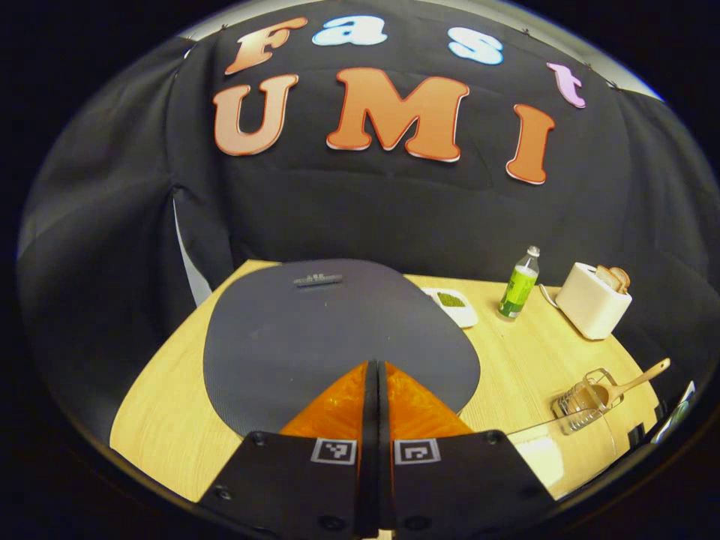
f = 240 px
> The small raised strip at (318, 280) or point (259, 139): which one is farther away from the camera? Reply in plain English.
That's point (259, 139).
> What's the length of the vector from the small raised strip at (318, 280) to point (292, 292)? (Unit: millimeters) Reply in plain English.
Somewhere around 33 mm.
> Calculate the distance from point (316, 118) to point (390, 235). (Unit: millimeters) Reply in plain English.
Close to 459 mm.
